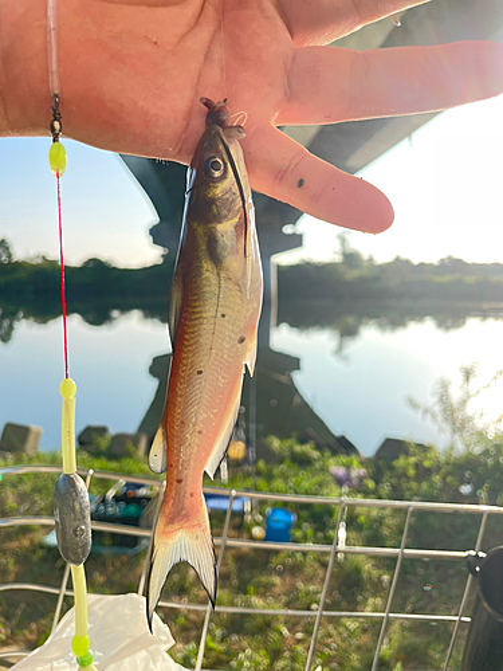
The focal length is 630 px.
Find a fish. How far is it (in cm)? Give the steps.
Position in the image: (207, 348)
Edge pixels: (150, 630), (223, 102)
Size in the image = √((223 − 150)² + (630 − 102)²) = 533 px
Actual size ≈ 15.4 cm
Distance from the camera = focal length × actual size ÷ size in the image = 630 × 15.4 ÷ 533 = 18.2 cm
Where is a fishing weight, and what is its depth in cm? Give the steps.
Position in the image: (73, 518)
Edge pixels: (69, 474), (77, 565)
Size in the image = √((77 − 69)² + (565 − 474)²) = 91 px
Actual size ≈ 2.8 cm
Distance from the camera = focal length × actual size ÷ size in the image = 630 × 2.8 ÷ 91 = 19.4 cm
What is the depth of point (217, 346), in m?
0.18
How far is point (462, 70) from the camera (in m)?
0.20
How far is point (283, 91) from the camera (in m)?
0.21
